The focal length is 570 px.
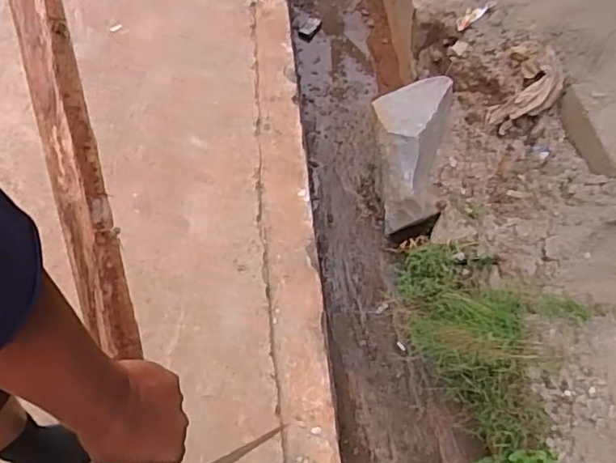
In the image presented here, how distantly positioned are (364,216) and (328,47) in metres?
0.894

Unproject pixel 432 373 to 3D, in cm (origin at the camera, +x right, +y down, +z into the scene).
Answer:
(37.0, 42.0, 167.8)

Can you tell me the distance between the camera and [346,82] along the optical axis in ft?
7.785

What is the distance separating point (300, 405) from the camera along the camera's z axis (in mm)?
1191

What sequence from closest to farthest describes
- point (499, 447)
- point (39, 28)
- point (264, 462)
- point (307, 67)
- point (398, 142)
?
point (39, 28), point (264, 462), point (499, 447), point (398, 142), point (307, 67)

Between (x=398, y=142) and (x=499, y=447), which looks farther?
(x=398, y=142)

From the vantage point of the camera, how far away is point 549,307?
53.80 inches

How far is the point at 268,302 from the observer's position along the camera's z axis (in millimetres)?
1294

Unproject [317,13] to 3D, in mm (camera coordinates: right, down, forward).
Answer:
(43, -1003, 2607)

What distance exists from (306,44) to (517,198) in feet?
4.258

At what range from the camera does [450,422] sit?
163.5 centimetres

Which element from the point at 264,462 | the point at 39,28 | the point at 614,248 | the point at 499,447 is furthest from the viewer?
the point at 614,248

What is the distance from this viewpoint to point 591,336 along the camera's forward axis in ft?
4.020

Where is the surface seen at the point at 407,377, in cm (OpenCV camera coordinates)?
(30.0, 44.3, 171.8)

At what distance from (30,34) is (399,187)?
1.318m

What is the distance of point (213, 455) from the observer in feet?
3.636

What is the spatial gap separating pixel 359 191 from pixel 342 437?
2.839 ft

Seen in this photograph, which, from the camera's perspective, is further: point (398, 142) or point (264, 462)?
point (398, 142)

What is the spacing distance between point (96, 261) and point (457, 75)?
1660 millimetres

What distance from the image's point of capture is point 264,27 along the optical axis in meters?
1.929

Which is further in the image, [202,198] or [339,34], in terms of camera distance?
[339,34]

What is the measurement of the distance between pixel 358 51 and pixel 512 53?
83.8cm

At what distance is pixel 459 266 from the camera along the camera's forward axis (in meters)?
1.590
